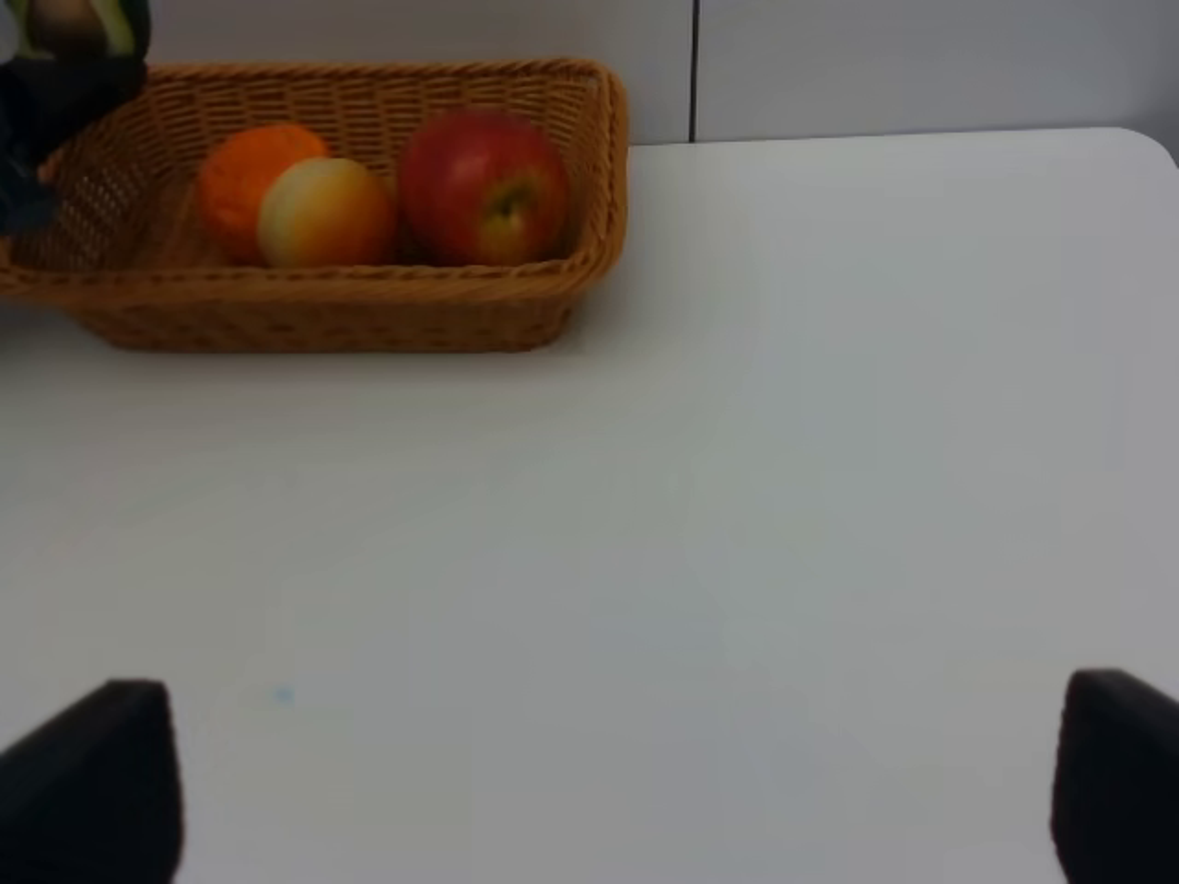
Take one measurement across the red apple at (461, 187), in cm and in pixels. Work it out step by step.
Real size ≈ 8.3 cm
Edges: (400, 187), (570, 187)
Apparent size = 570 - 400 = 170 px
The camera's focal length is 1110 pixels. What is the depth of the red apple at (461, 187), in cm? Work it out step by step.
Depth = focal length × real size / apparent size = 1110 × 8.3 / 170 = 54.2 cm
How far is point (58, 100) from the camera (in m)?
0.437
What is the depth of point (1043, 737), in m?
0.408
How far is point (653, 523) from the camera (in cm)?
48.3
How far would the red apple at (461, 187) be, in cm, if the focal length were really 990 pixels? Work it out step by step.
Depth = focal length × real size / apparent size = 990 × 8.3 / 170 = 48.3 cm
